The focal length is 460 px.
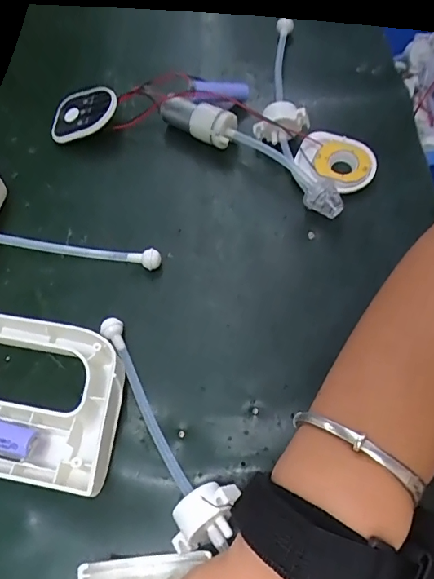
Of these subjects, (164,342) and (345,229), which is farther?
(345,229)

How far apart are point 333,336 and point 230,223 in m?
0.109

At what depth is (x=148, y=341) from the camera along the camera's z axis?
293 millimetres

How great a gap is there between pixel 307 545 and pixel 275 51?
37.0 centimetres

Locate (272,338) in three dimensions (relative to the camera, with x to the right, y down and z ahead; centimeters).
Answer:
(3.6, 3.1, 29.2)

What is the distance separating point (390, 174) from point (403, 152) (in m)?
0.019

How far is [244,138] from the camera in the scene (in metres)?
0.344

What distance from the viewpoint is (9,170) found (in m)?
0.373

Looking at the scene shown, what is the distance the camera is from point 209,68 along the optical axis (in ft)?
1.376

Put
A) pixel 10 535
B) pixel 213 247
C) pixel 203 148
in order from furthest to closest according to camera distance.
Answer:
pixel 203 148 → pixel 213 247 → pixel 10 535

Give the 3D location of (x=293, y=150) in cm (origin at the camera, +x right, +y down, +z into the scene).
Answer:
(5.7, -10.3, 33.9)

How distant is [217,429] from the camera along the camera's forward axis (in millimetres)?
267

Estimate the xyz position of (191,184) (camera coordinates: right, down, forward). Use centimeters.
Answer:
(-2.0, -8.1, 35.2)

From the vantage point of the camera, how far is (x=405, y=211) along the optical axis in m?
0.326

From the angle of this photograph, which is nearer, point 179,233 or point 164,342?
point 164,342

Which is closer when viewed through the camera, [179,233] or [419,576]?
[419,576]

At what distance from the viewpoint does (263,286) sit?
30.9 cm

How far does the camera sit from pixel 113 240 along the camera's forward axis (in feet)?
1.090

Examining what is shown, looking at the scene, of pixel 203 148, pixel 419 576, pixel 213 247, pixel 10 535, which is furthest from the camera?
pixel 203 148

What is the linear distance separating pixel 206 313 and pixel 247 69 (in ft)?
0.770

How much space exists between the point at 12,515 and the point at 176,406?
10.6 cm

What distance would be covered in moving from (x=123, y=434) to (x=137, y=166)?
0.205m

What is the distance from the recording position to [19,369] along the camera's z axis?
0.962 ft
